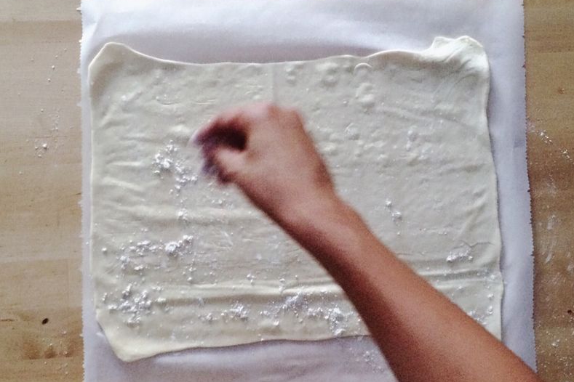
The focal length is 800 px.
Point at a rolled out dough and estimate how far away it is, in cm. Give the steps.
Location: (231, 246)
Edge pixels: (92, 229), (491, 155)
Span in the image = √((491 − 92)² + (229 − 155)²) = 406 px
Actual span ≈ 26.7 cm
Distance from the camera = focal length × actual span / span in the image = 800 × 26.7 / 406 = 52.6 cm
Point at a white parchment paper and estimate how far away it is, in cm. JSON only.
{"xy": [311, 42], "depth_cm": 53.9}
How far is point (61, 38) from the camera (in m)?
0.53
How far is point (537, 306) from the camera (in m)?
0.54
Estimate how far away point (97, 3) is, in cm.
53.0
